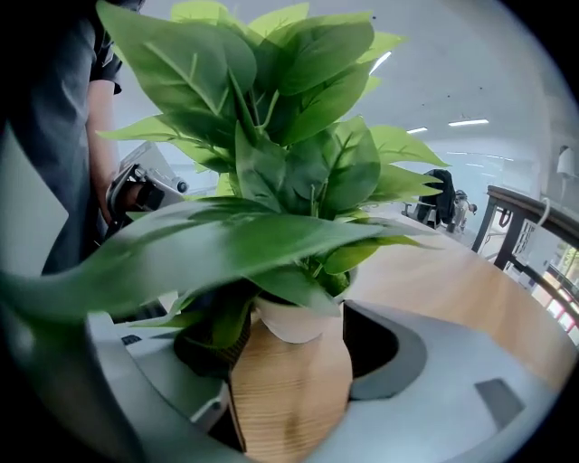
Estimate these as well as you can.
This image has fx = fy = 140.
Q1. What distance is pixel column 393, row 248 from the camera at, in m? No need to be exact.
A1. About 0.32 meters.

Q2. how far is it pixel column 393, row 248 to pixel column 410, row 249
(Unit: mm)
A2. About 58 millimeters.

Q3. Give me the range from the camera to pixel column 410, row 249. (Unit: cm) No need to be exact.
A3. About 31 centimeters.

